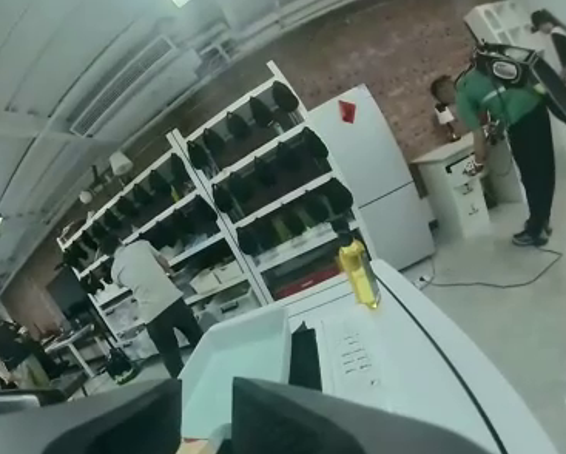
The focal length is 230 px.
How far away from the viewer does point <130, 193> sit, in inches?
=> 72.5 in from the camera.
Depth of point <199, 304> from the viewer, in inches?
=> 79.9 in from the camera.
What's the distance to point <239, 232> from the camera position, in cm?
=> The depth is 186.2 cm.
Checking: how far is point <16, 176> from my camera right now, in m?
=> Its depth is about 1.468 m.
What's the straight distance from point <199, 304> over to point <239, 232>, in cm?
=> roughly 84.0 cm
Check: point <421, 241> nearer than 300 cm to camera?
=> yes
